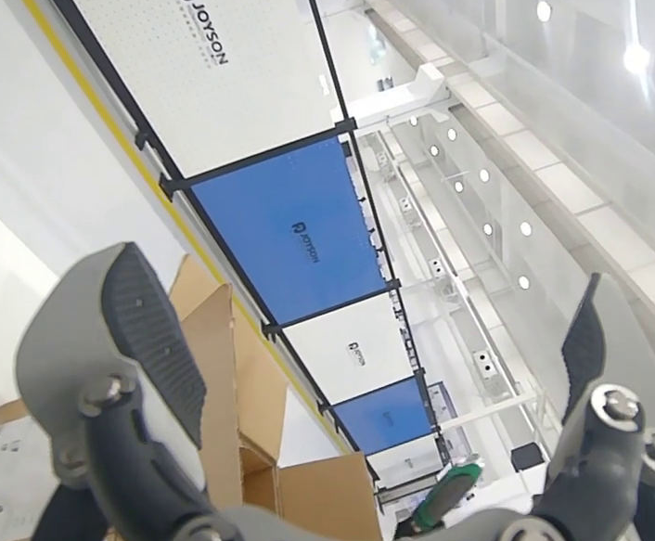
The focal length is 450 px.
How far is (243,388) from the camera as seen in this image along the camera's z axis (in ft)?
1.802

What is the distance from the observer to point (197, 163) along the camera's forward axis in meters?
2.639

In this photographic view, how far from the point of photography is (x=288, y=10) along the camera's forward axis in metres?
2.147

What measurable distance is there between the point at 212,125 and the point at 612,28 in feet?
30.661

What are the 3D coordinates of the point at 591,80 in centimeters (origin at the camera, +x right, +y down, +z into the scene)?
(573.0, -415.3, 894.0)

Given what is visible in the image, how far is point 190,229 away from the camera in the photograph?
2883mm

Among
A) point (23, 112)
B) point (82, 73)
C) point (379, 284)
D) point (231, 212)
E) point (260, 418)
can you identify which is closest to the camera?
point (260, 418)

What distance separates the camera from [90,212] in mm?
1904

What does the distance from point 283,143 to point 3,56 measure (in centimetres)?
136.1

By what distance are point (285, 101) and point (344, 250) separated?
1199 millimetres

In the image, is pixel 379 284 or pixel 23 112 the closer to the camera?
pixel 23 112

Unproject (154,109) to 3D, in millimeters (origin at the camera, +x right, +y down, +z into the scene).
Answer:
(-918, -855, 2393)

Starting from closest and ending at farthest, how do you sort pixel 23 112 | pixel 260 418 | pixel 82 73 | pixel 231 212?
pixel 260 418
pixel 23 112
pixel 82 73
pixel 231 212

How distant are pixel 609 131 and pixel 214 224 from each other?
9.324 metres

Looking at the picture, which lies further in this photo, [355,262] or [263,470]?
[355,262]

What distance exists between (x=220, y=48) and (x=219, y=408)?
2.335 metres

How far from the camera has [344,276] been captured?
3.456 metres

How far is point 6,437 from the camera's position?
38.8cm

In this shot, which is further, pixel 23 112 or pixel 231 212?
pixel 231 212

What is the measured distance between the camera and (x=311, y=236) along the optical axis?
314.1cm

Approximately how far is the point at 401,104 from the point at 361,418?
9.216 metres

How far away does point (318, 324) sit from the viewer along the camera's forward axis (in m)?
3.802

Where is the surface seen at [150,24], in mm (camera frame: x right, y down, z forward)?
(-843, -1170, 2112)
